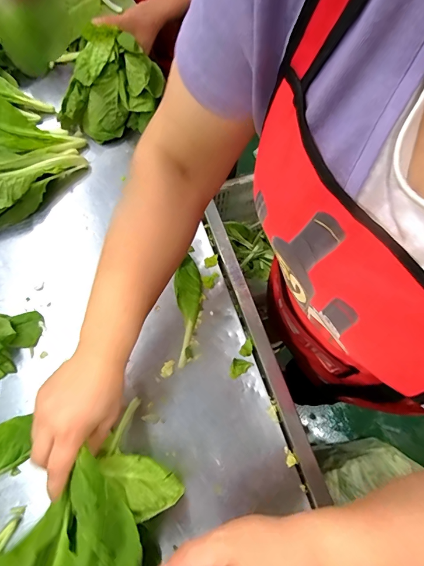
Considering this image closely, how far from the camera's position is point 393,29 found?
174mm

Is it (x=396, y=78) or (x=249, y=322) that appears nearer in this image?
(x=396, y=78)

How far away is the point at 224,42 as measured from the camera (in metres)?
0.245

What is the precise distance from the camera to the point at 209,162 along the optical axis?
352 millimetres

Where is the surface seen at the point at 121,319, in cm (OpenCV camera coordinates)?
(-8.8, 3.5, 34.9)

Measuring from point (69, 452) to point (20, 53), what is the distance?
68.4 centimetres

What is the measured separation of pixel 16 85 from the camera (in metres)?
0.644

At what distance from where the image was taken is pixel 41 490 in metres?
0.426

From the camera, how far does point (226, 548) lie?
25.4 centimetres

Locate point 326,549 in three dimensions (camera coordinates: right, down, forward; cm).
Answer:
(8.0, 18.5, 25.1)

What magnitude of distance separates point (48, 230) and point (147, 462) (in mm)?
374

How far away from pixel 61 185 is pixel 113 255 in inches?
11.56

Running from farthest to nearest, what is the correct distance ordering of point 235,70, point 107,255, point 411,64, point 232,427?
point 232,427, point 107,255, point 235,70, point 411,64

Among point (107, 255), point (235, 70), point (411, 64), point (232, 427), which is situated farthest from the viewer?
point (232, 427)

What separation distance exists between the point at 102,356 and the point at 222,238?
248 mm

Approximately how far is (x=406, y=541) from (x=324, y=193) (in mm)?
239

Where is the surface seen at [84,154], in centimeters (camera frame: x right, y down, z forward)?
(-21.0, -21.1, 59.4)

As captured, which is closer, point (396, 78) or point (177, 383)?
point (396, 78)

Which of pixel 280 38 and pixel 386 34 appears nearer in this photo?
pixel 386 34

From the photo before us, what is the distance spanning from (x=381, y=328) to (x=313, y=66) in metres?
0.164

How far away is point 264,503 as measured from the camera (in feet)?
1.412

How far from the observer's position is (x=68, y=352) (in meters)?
0.500

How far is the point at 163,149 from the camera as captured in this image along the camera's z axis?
332 millimetres
